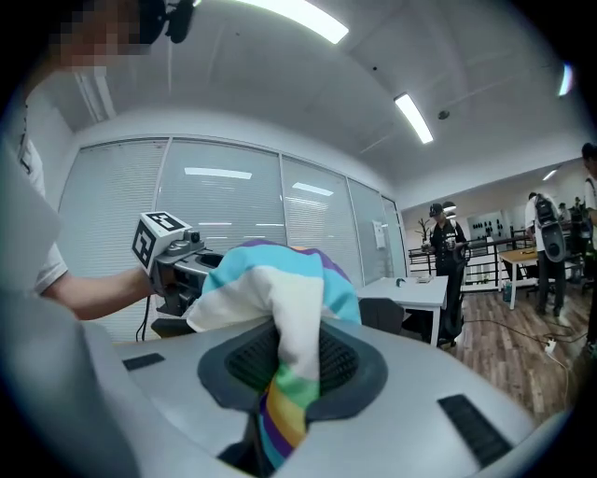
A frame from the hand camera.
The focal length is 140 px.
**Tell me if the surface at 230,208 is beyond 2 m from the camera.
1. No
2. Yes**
1.

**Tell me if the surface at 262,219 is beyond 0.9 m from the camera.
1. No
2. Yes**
2.

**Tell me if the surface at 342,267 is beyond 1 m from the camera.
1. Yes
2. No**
1.

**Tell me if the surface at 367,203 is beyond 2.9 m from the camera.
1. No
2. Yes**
1.

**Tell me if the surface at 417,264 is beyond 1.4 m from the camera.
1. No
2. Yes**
2.

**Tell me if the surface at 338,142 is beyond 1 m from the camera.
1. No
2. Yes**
2.

